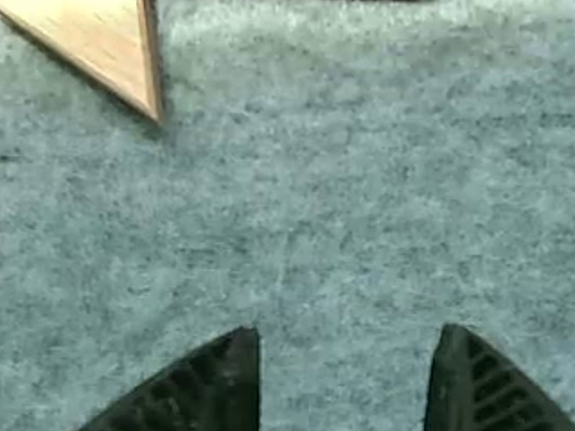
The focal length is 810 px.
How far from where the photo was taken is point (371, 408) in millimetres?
163

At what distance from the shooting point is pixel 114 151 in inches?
6.90

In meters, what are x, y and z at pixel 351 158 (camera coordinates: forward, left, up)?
(0.171, -0.014, 0.012)

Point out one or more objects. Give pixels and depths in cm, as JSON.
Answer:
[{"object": "small wooden triangle", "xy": [99, 29], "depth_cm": 16.8}]

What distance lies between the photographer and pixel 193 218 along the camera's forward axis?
17.2 cm

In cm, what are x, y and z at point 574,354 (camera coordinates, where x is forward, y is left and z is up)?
(16.1, -5.7, -2.8)

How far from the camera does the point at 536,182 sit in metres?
0.167

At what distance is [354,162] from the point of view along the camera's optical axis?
0.559ft

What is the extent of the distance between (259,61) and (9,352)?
81 millimetres

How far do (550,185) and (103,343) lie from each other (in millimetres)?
98

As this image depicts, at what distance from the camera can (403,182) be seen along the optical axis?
169mm

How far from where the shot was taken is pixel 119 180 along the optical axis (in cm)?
17.4

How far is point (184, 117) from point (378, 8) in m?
0.048

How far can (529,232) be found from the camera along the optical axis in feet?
0.543

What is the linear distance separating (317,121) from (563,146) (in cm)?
5.2
